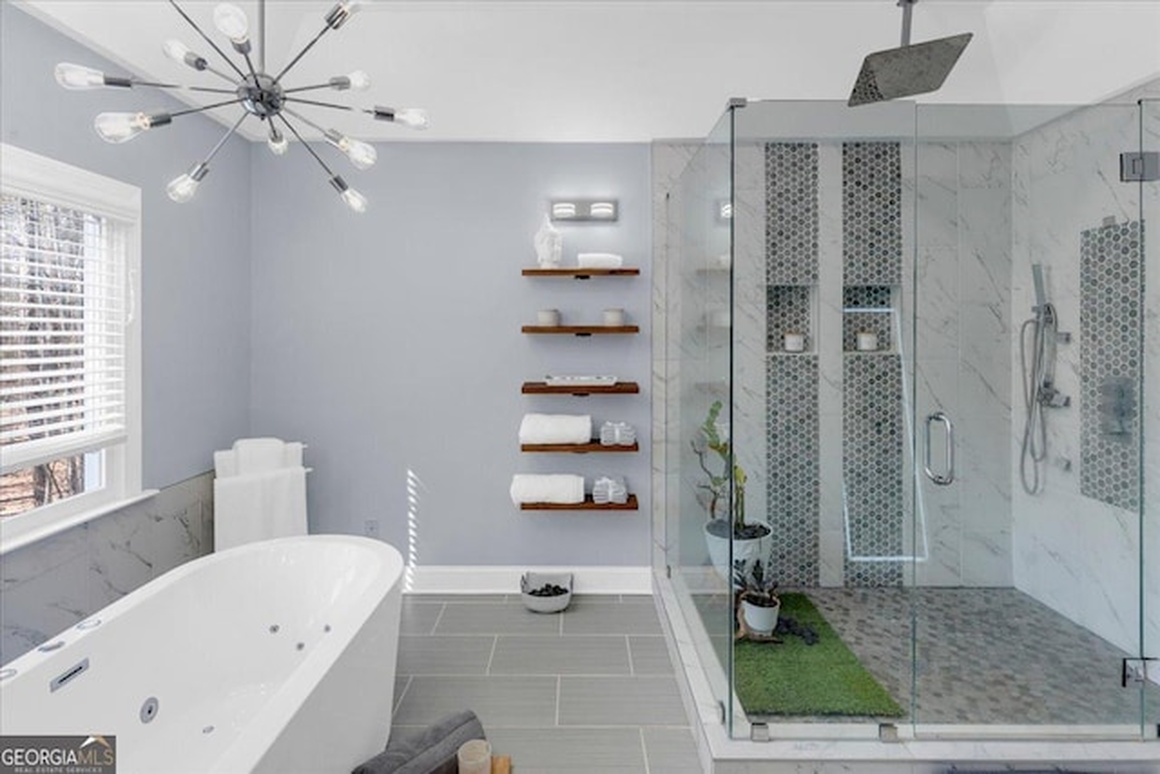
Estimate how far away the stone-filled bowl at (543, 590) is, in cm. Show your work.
Opposite edges: (520, 592), (573, 592)
Physical span ≈ 29.6 cm
Span in the image = 573 - 520 = 53 px
Focal length ≈ 620 px
Distance from the camera = focal length × physical span / span in the image = 620 × 29.6 / 53 = 346.3 cm
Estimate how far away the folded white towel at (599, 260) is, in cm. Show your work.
Opposite edges: (577, 260), (623, 261)
Physical span ≈ 25.5 cm
Span in the image = √((623 - 577)² + (261 - 260)²) = 46 px
Distance from the camera = focal length × physical span / span in the image = 620 × 25.5 / 46 = 343.7 cm
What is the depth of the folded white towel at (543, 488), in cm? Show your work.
Opposite edges: (509, 489), (585, 489)
Physical span ≈ 41.7 cm
Span in the image = 585 - 509 = 76 px
Distance from the camera = focal length × physical span / span in the image = 620 × 41.7 / 76 = 340.2 cm
